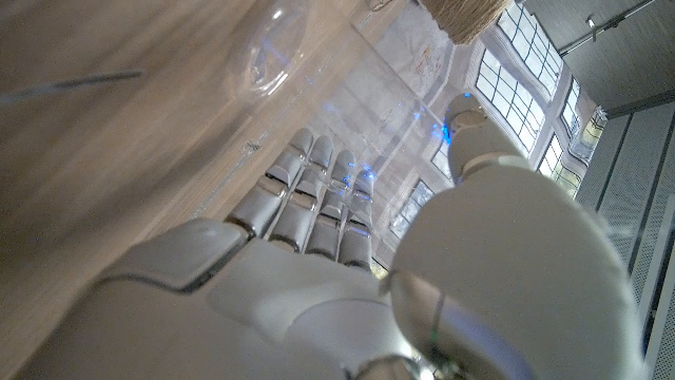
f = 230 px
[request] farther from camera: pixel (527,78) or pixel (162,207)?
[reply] Pixel (527,78).
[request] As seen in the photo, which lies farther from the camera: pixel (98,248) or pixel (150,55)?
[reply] Pixel (98,248).
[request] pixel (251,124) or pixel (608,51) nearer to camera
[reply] Pixel (251,124).
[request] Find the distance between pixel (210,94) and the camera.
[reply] 11.1 centimetres.
